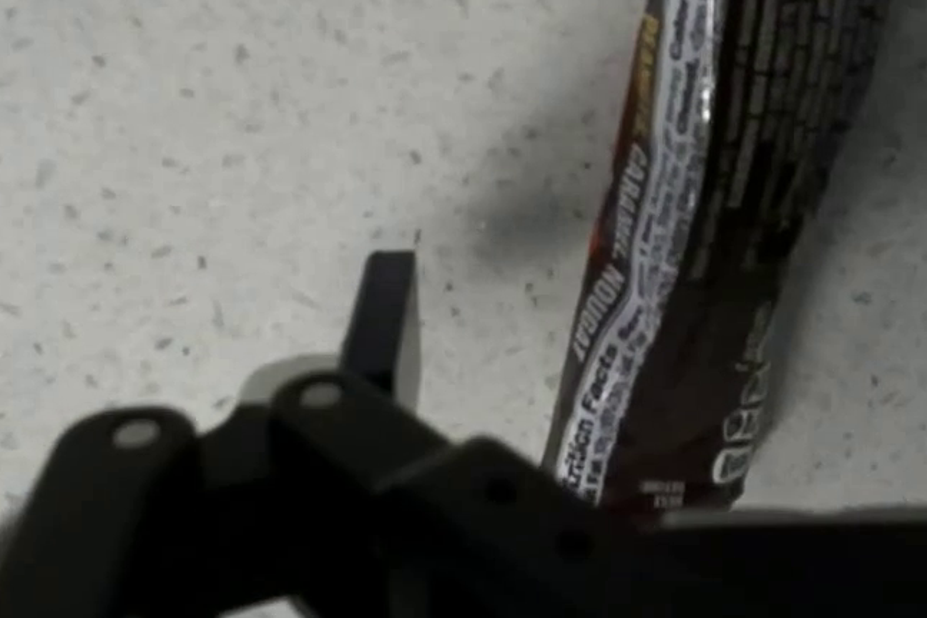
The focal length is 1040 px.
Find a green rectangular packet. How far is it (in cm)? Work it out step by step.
Pixel: (743, 138)
Opposite edges: (619, 126), (827, 181)
Size in pixels = sqrt((827 - 619)**2 + (181 - 126)**2) = 215 px
True size ~ 3.3 cm
Distance = focal length * true size / size in pixels = 1040 * 3.3 / 215 = 16.0 cm
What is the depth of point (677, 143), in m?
0.152
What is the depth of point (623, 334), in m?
0.165
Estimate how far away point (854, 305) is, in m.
0.191
